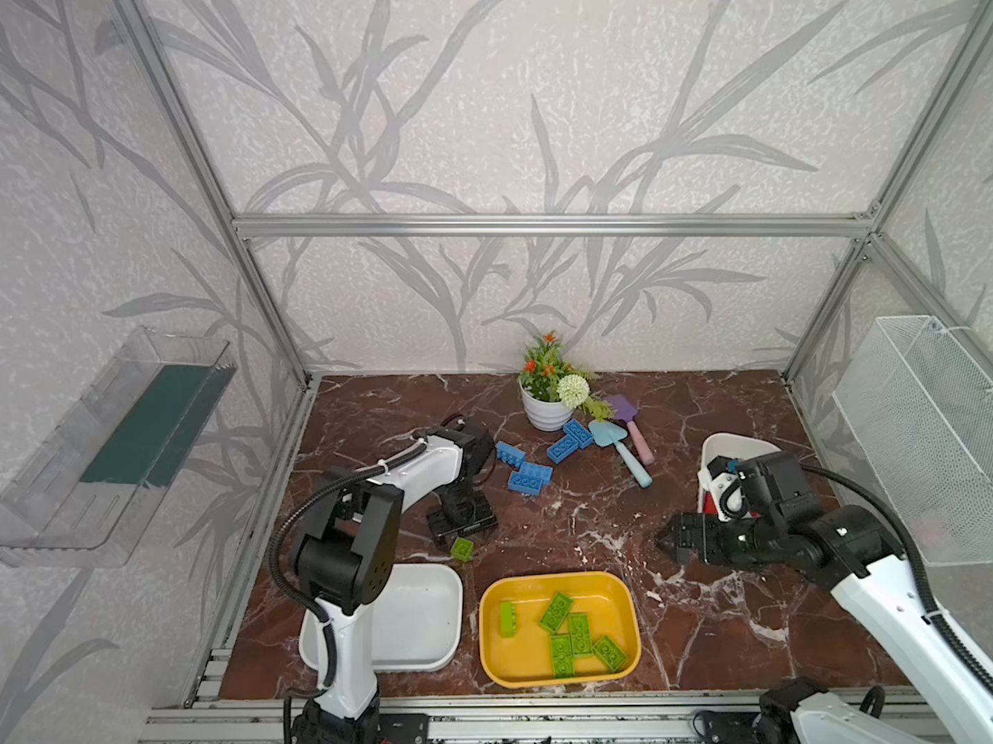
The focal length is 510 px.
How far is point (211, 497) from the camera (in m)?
0.935
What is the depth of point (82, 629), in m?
0.661
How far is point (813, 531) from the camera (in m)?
0.508
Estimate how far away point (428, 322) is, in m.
1.158
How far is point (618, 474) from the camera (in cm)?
105.2
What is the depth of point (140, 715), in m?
0.758
